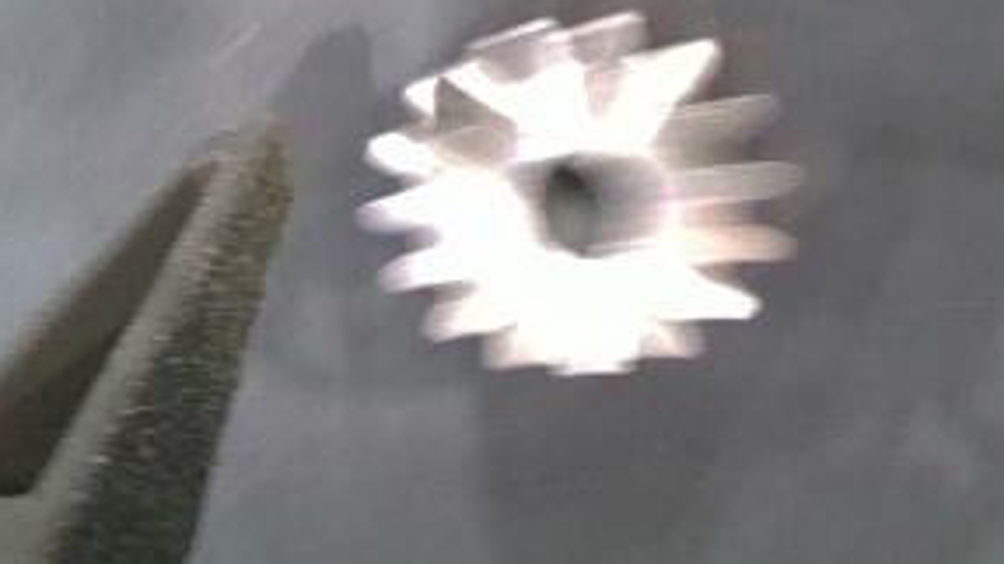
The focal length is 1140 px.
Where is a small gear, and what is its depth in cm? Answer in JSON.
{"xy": [606, 285], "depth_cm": 17.0}
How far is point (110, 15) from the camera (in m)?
0.17
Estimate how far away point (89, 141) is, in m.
0.18
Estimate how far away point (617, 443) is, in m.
0.19
